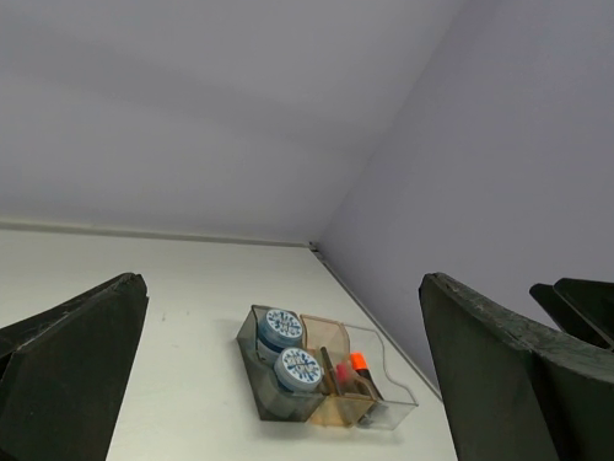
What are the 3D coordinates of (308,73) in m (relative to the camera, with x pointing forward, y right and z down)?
(0.866, 0.003, -0.284)

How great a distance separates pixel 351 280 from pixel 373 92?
40.2 cm

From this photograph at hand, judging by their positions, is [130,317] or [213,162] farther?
[213,162]

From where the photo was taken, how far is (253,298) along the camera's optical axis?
0.840m

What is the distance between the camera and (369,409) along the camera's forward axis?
2.270ft

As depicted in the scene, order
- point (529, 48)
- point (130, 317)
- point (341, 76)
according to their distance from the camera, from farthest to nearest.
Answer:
point (341, 76) → point (529, 48) → point (130, 317)

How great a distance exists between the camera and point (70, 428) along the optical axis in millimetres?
102

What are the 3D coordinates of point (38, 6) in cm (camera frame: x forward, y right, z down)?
(55.9, -31.8, -26.5)

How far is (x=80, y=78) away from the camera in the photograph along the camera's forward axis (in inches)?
25.27

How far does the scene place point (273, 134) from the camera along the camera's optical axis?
2.994 feet

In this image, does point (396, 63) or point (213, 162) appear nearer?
point (213, 162)

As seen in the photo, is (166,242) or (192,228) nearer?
(166,242)

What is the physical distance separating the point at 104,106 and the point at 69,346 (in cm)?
66.7

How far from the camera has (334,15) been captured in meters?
0.815

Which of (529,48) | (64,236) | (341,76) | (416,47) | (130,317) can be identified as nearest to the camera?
(130,317)

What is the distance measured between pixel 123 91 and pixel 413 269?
24.14 inches

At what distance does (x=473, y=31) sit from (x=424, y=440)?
2.355 ft

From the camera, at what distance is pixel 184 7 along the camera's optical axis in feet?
2.179

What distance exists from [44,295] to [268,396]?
0.311 m

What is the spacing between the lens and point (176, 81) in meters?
0.730

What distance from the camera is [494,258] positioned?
33.19 inches

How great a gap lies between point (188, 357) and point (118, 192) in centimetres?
31.9

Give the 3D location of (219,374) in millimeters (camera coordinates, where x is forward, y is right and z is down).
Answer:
(648, -119, 194)
